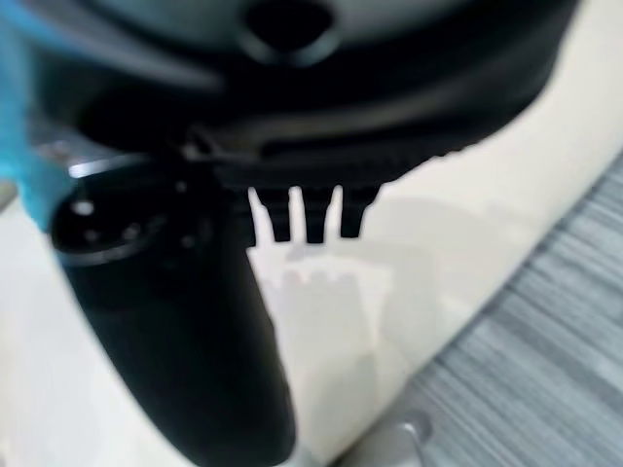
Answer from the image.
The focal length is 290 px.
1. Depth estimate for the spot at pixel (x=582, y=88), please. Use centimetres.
24.7
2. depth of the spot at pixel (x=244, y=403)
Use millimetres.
92
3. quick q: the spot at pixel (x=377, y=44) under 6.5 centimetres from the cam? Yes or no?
yes
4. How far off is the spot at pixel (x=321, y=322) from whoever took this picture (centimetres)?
24.5
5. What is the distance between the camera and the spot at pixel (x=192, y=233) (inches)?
2.4
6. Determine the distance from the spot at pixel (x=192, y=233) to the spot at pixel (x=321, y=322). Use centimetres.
20.0
